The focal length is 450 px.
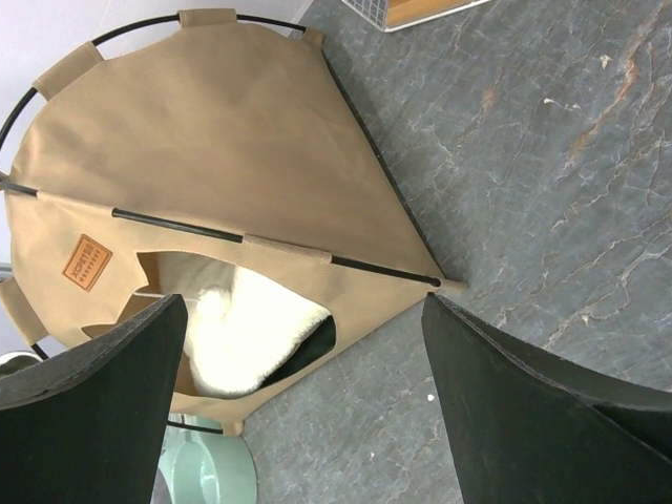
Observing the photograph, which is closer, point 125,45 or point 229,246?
point 229,246

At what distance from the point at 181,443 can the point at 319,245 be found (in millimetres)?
463

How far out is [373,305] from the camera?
0.427 m

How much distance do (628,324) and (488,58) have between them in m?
0.270

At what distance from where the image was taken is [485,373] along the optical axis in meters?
0.099

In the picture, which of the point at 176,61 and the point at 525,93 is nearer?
the point at 525,93

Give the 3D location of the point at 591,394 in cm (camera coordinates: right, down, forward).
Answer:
(4.0, 2.2, 7.3)

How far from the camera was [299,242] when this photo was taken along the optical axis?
37.2 centimetres

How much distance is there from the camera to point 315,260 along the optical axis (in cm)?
36.6

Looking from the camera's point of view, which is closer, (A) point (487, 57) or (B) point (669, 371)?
(B) point (669, 371)

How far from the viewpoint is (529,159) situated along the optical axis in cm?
40.3

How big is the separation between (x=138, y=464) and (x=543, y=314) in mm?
350

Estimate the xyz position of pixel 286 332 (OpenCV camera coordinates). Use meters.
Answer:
(-0.054, 0.086, 0.482)

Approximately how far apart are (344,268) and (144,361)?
277mm

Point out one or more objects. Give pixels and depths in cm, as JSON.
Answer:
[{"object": "tent", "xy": [213, 147], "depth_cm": 43.5}]

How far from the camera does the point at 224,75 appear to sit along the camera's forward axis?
47.4cm

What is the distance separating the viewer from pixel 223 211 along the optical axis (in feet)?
1.268

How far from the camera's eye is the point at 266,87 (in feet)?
1.607
